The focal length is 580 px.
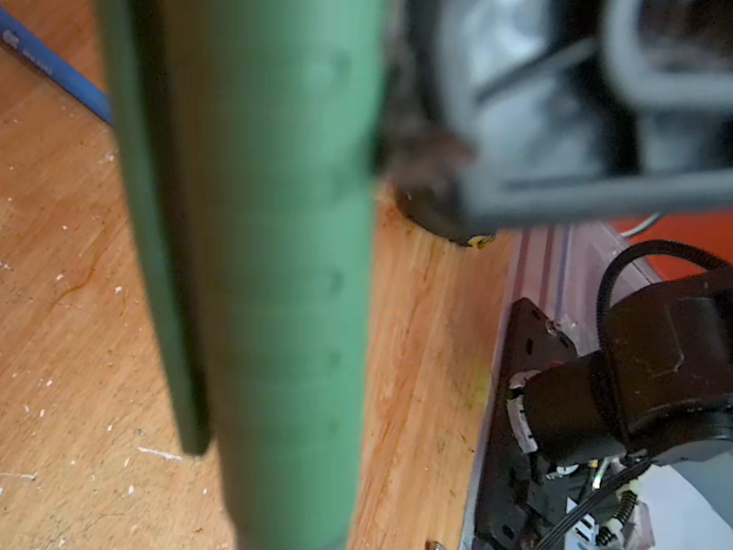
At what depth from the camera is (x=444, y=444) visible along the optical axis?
37.0cm

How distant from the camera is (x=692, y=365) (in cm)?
33.2

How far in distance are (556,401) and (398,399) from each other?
0.11 metres

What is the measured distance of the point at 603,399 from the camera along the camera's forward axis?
1.218ft

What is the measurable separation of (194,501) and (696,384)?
0.849ft

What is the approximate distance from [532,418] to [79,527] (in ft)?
0.96

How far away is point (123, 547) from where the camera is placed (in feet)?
0.71

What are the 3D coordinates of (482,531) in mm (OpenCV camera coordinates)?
(68, 147, 358)

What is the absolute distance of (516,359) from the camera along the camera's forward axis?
45.0cm

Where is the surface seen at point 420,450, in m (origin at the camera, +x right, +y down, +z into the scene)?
(0.031, 0.100, 0.353)

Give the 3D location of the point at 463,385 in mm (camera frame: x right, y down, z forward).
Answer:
(63, 71, 407)

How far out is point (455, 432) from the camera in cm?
38.1

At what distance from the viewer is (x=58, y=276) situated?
0.819 ft

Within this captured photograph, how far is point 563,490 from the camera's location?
41.6 cm

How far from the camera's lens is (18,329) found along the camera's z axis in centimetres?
22.8
